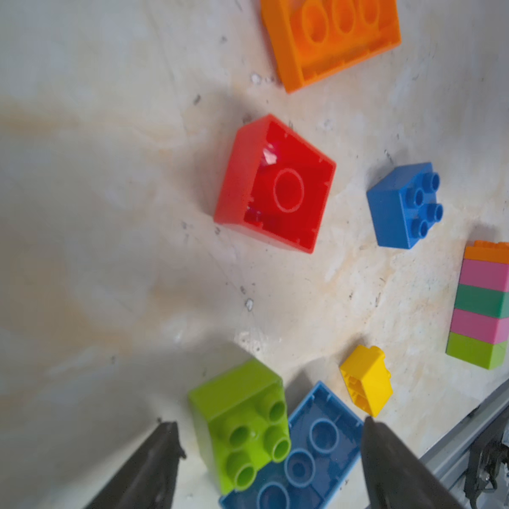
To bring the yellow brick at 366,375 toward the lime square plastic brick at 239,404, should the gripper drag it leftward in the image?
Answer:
yes
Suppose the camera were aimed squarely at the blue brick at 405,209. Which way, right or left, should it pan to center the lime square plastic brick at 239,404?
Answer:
left
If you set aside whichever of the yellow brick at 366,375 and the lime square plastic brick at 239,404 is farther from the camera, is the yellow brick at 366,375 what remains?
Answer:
no
